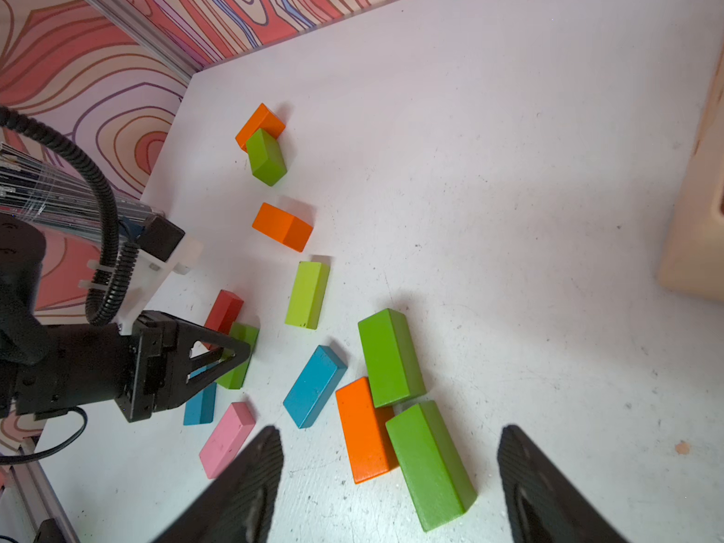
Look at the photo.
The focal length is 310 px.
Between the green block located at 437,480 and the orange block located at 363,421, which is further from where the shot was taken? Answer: orange block
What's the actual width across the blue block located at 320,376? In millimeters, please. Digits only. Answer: 33
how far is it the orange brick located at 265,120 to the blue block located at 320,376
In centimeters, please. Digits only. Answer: 31.6
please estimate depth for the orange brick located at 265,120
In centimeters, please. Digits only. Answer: 40.5
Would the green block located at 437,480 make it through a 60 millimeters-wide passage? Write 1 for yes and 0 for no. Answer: 1
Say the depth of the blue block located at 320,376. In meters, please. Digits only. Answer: 0.267
